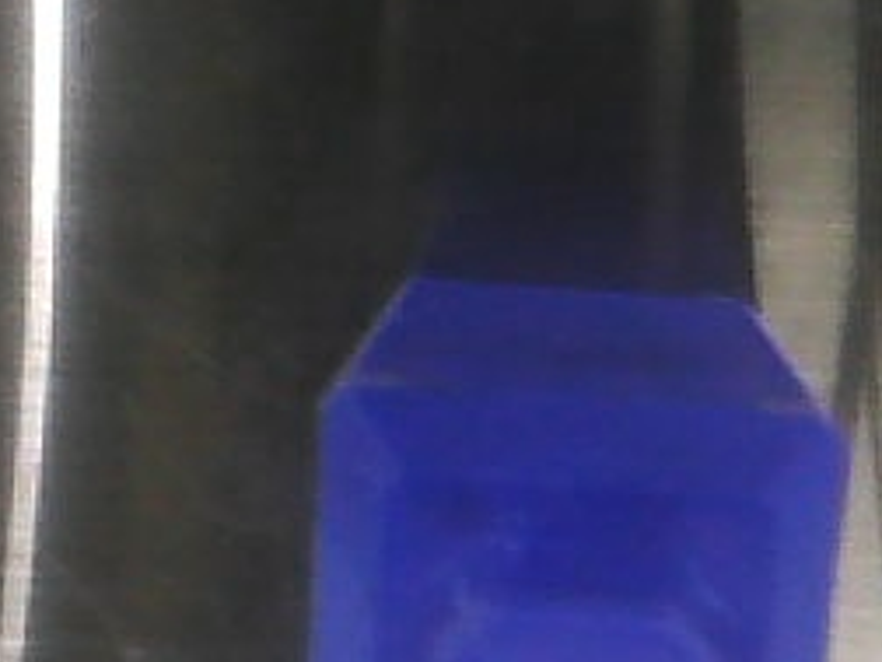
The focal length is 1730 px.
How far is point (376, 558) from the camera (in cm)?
14.7
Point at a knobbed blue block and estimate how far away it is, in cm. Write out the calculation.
Position in the image: (582, 488)
Endpoints: (318, 575), (828, 611)
Span in pixels = sqrt((828 - 318)^2 + (611 - 575)^2) = 511 px
Actual span: about 4.3 cm
Depth = focal length * actual span / span in pixels = 1730 * 4.3 / 511 = 14.6 cm
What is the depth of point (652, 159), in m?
0.203
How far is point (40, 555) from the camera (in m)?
0.213
